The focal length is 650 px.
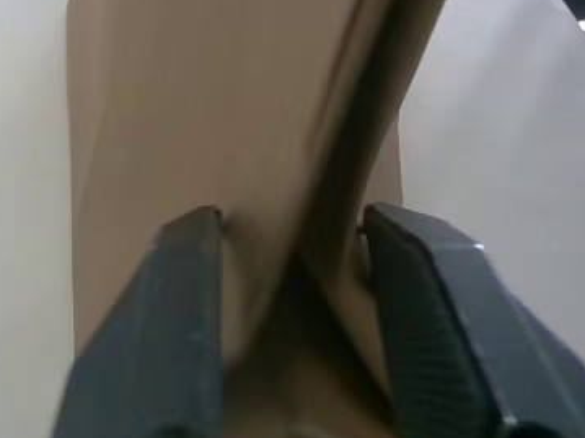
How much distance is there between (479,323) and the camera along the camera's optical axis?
0.225ft

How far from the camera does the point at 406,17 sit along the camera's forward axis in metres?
0.075

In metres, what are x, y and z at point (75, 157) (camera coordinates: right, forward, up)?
(-0.067, 0.192, 0.019)

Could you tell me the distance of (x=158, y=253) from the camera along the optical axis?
0.075m

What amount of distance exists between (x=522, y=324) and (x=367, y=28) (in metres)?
0.036

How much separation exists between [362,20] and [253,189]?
0.030 m

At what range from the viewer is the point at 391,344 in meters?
0.085

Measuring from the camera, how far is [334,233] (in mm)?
91

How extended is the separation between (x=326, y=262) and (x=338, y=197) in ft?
0.037

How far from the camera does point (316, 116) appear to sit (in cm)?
8.0

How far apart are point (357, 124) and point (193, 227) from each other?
2.4 centimetres

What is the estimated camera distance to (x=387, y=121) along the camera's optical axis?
8.2 cm

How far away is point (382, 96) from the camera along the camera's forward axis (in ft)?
0.262

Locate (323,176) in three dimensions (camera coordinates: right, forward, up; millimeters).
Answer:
(4, 86, 6)

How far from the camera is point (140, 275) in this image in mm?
73

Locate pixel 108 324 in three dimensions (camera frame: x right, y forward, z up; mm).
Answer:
(-20, 69, -12)
